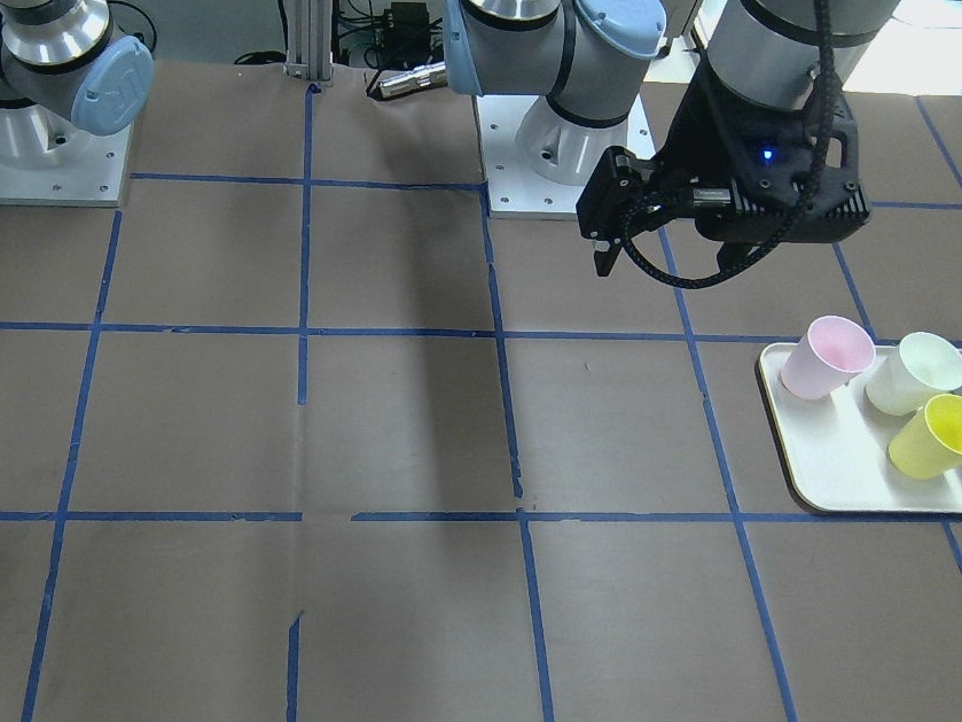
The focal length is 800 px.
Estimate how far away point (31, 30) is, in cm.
81.2
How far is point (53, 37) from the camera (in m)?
0.824
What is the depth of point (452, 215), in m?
1.077
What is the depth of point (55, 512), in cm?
84.4
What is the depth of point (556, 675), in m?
0.783
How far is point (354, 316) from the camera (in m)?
0.986
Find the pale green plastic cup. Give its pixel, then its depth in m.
(923, 365), 0.926 m
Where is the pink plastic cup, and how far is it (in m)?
(833, 349), 0.939 m
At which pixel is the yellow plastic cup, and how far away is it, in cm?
(952, 431), 88.6 cm
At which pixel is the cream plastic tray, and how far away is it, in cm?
(834, 448), 92.2 cm
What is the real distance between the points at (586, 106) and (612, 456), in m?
0.443
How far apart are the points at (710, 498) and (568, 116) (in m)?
0.510
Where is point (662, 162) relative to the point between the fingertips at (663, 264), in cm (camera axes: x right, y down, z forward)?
-3.3, -4.9, -8.7
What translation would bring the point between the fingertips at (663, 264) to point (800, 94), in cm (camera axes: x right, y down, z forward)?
0.6, -5.8, -17.3
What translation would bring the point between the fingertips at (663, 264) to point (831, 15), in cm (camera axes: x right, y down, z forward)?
0.1, -8.2, -20.9
